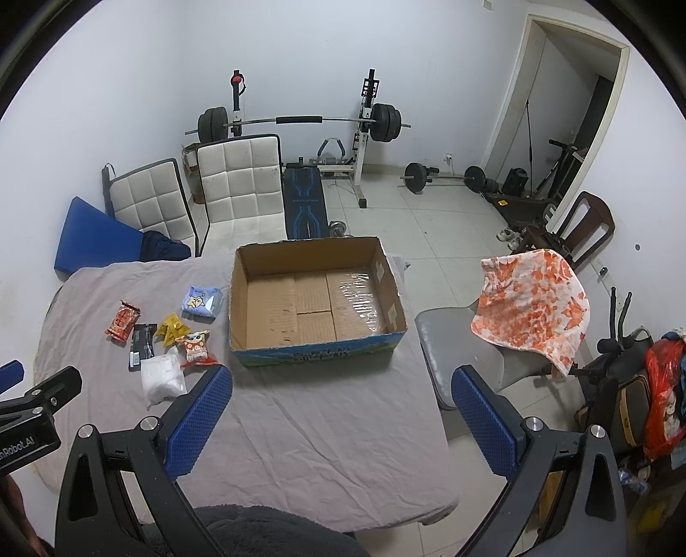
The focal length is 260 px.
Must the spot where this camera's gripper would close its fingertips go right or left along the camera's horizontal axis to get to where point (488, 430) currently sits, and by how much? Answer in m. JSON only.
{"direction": "right", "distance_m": 0.052}

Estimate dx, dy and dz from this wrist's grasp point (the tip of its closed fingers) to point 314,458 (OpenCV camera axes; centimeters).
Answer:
(-5.3, 28.0, 29.6)

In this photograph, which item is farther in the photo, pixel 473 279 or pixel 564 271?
pixel 473 279

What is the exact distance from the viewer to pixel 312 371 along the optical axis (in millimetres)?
534

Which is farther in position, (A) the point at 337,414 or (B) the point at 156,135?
(B) the point at 156,135

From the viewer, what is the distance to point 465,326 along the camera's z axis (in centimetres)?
98.6

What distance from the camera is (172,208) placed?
101.3 cm

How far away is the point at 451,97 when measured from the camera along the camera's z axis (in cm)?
180.3

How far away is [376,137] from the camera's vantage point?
178.8 centimetres

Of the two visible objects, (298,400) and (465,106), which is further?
(465,106)

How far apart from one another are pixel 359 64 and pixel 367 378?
86.70 inches

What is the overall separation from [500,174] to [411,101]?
148.5 centimetres

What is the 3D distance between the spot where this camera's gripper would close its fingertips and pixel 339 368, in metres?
0.43

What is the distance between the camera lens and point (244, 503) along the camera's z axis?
350mm

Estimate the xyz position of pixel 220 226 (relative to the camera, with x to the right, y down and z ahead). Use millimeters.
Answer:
(-615, -326, 1214)

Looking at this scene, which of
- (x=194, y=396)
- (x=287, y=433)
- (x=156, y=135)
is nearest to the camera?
(x=194, y=396)

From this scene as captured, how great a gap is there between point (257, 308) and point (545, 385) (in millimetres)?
1757

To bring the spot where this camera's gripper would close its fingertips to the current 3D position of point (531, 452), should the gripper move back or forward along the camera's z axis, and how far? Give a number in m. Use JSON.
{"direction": "back", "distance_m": 0.077}

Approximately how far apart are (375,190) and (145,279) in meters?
2.08

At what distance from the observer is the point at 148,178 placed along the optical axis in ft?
2.86

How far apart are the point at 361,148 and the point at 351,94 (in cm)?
49.3

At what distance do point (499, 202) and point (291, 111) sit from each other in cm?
224.4

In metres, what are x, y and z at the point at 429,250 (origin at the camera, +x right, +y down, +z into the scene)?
(0.652, -0.304, 1.878)

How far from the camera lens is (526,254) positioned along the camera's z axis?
0.80 m

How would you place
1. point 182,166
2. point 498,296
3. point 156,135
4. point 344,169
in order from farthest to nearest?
point 344,169 > point 182,166 > point 156,135 > point 498,296

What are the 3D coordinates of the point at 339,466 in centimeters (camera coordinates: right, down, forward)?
(-0.4, 33.2, 42.0)

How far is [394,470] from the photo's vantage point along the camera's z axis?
0.42 metres
